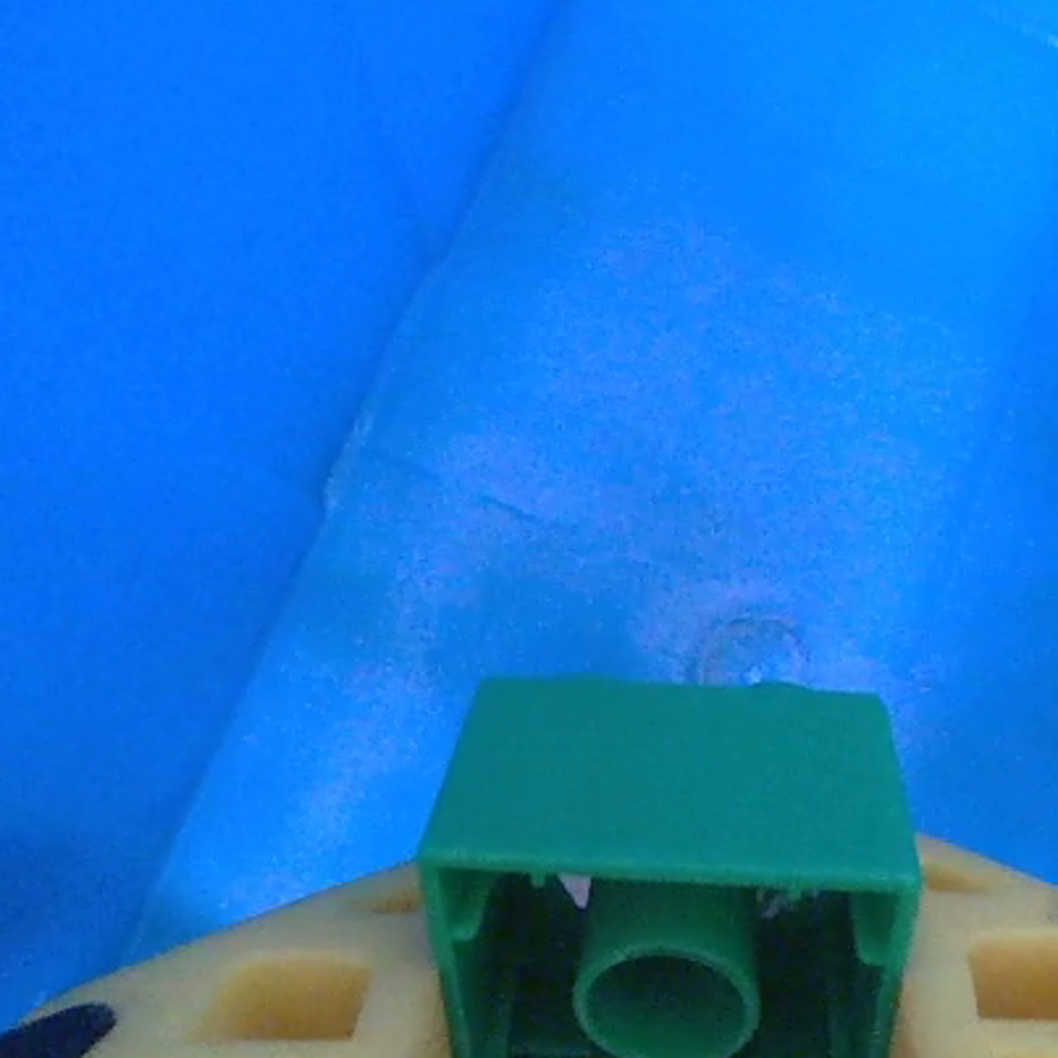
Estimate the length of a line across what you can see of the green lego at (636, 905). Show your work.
Physical size: about 3.0 cm
Edges: (426, 905), (914, 905)
Size in pixels = 914 - 426 = 488 px
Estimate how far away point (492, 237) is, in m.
0.145
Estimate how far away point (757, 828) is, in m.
0.064
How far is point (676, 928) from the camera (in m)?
0.068
